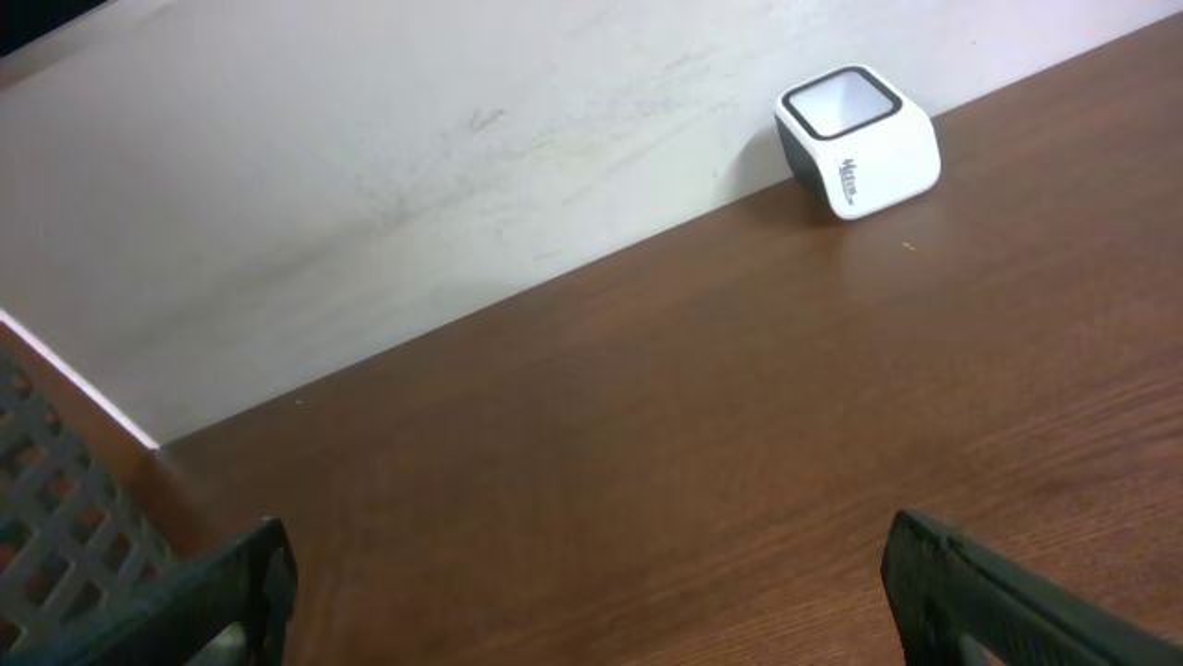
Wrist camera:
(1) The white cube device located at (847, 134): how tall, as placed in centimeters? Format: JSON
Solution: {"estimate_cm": 8.5}
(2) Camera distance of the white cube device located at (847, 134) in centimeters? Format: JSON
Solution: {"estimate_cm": 47.0}
